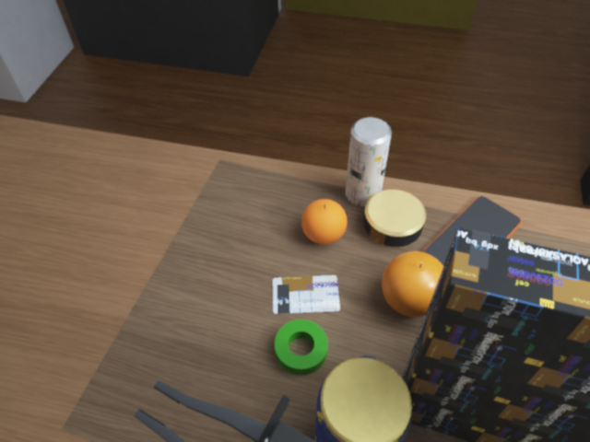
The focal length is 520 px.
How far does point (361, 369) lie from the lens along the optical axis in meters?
0.489

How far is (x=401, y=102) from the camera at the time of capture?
6.835ft

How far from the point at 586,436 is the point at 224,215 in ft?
1.708

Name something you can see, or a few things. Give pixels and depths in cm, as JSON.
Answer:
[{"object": "jar", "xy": [363, 403], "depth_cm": 46.9}, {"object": "can", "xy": [367, 159], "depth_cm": 70.1}]

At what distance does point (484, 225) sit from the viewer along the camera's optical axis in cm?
74.8

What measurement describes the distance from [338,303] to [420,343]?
0.211 metres

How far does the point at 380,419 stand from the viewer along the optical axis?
46.0cm

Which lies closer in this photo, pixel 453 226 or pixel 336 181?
pixel 453 226

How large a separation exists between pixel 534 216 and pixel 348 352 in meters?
0.354

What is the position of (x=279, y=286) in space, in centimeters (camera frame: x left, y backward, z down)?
(2.0, -69.8, 8.8)

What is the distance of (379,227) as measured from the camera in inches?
28.18

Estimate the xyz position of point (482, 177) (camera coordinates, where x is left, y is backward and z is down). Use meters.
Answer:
(-0.655, -1.825, -0.153)

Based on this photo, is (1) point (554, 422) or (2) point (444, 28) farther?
(2) point (444, 28)

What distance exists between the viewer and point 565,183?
180.0 cm

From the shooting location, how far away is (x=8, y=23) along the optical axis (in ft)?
6.408

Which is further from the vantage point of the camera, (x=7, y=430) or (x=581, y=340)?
(x=7, y=430)

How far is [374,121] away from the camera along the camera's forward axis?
70.2 cm

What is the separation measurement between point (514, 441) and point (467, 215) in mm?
326
